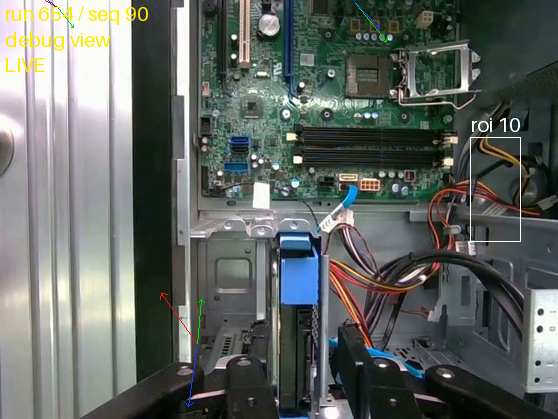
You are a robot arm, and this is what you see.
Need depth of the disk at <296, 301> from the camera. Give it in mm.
194
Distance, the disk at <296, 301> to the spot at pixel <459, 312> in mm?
188
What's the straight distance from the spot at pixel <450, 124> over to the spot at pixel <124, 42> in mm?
330
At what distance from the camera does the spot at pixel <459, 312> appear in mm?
302
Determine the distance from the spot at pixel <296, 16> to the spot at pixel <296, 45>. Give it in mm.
28
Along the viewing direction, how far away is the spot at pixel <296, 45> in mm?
328
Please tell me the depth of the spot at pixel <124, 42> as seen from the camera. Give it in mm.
335
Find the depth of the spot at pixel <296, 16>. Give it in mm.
326
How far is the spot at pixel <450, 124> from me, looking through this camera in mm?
336
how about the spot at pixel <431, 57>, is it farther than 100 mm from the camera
Yes.
